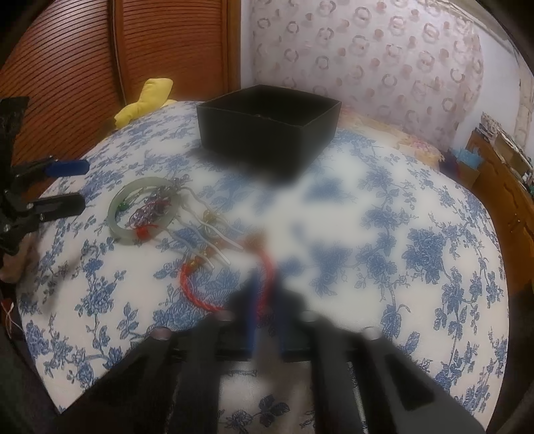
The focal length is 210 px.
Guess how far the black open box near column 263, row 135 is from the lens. 17.2 cm
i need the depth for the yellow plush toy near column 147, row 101 48.8 cm
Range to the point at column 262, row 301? 12.1 cm
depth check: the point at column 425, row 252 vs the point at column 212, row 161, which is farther the point at column 212, row 161
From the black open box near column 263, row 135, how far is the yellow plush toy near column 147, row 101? 58.6 cm
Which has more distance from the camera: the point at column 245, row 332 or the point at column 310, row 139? the point at column 310, row 139
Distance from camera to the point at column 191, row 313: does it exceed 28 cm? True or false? false
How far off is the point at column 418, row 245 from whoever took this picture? 14.5 cm
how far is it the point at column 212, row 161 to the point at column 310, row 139 10.9 cm
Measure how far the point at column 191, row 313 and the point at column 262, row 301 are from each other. 4.5 cm
